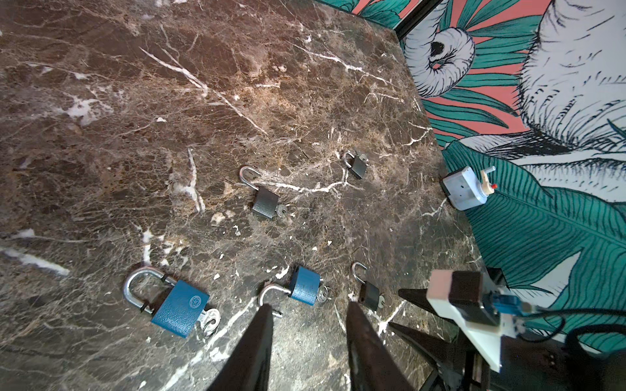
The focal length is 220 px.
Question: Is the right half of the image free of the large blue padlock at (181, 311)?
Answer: yes

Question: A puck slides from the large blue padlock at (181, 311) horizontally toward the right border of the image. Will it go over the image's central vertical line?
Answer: yes

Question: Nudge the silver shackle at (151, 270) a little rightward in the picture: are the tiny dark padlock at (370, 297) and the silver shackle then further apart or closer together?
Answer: closer together

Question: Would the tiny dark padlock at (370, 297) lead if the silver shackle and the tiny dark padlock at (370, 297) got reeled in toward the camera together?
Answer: no

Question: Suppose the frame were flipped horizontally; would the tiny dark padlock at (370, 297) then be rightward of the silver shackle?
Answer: no

